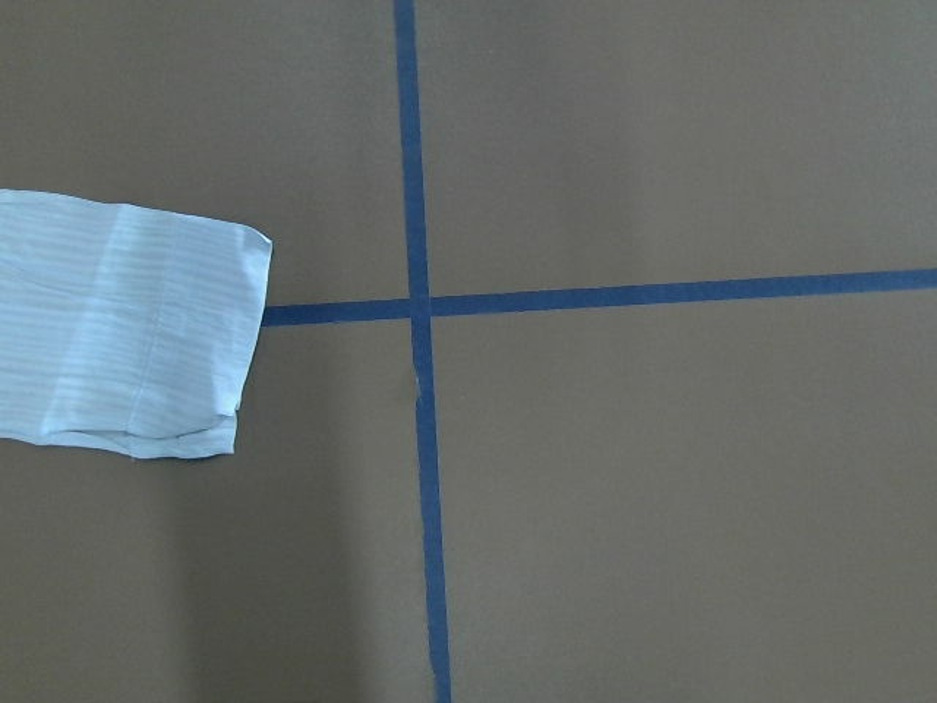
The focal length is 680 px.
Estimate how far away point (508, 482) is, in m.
0.342
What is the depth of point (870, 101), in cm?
34.9
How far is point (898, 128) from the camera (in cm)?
34.9
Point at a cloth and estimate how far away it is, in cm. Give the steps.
Location: (132, 306)
Opposite edges: (105, 449), (138, 206)
Size in pixels = √((138 − 105)² + (449 − 206)²) = 245 px
Physical size ≈ 12.1 cm
Depth = focal length × physical size ÷ size in pixels = 680 × 12.1 ÷ 245 = 33.6 cm
